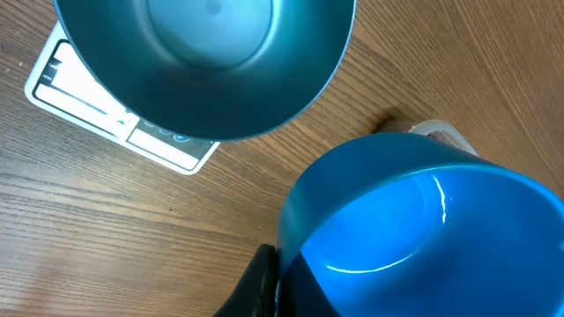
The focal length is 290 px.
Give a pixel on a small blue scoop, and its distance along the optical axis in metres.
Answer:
(441,228), 0.123 metres

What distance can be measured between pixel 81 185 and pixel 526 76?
0.60 metres

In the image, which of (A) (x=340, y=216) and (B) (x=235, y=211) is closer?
(A) (x=340, y=216)

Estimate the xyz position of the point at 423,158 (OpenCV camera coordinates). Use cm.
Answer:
(3.8, 0.0, 7.8)

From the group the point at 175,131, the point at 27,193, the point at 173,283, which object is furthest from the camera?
the point at 173,283

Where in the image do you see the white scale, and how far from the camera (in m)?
[84,97], 0.230 m

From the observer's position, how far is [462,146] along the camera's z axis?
1.093 feet

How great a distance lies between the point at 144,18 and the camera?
204 mm

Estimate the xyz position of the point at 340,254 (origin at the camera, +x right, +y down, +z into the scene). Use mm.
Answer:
(26, 42, 127)

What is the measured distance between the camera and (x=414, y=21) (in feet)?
1.05

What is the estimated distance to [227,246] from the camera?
0.37 m

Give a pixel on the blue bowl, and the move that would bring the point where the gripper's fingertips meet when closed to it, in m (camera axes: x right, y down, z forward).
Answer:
(211, 62), offset (-0.057, -0.112, 0.137)

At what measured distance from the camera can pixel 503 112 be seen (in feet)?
1.45

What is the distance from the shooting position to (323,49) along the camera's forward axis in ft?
0.69

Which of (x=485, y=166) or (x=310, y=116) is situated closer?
(x=485, y=166)

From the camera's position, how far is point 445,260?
4.67 inches

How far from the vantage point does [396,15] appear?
0.31 m

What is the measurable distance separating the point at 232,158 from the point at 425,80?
0.26 m

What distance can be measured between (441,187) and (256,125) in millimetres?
129

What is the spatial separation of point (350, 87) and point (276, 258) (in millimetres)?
280
